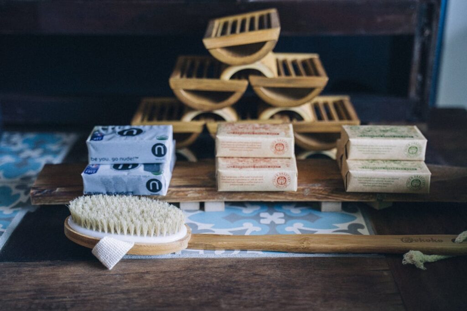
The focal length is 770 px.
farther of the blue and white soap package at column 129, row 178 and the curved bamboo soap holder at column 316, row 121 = the curved bamboo soap holder
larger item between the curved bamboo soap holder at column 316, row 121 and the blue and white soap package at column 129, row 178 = the curved bamboo soap holder
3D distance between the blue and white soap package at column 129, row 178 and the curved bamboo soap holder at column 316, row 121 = 25 cm
